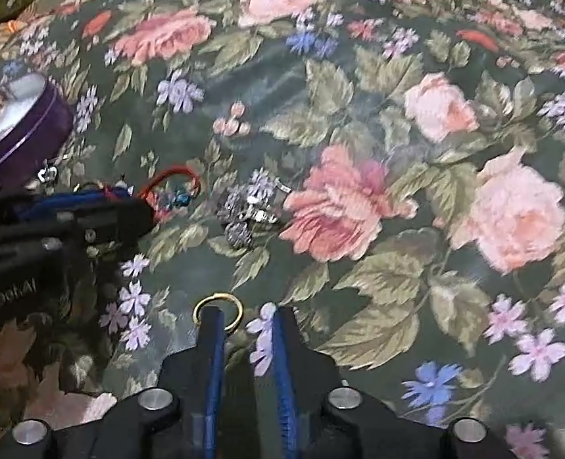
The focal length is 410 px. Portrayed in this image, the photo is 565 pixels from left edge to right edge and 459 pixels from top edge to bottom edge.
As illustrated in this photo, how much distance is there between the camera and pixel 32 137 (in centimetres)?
19.3

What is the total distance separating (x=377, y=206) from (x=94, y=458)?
13.0cm

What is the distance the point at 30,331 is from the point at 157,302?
62mm

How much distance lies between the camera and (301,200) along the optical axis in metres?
0.171

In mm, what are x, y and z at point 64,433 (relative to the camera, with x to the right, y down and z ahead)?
(-43, 42, 67)

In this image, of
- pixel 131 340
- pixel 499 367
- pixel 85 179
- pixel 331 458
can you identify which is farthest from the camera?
pixel 85 179

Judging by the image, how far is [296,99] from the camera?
0.182 metres

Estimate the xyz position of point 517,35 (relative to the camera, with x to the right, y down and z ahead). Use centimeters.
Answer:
(26.0, -20.5, 35.0)

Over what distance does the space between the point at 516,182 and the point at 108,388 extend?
0.549 ft

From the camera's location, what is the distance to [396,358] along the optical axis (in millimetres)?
111

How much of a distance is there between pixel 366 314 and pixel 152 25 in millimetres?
213

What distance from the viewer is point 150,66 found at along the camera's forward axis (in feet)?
0.664

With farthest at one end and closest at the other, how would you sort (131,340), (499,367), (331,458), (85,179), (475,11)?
(475,11) → (85,179) → (131,340) → (499,367) → (331,458)

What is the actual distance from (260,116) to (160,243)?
0.074m

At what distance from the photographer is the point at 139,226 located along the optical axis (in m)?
0.169

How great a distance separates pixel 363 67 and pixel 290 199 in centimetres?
7.4

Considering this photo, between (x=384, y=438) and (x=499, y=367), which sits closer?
(x=384, y=438)

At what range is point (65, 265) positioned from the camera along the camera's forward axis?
0.119 metres

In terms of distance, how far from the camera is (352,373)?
0.378 feet

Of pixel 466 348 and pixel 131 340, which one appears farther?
pixel 131 340

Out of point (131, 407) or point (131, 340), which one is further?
point (131, 340)

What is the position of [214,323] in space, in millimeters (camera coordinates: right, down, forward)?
(-19, 27, 111)

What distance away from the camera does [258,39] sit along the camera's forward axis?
19.5 cm
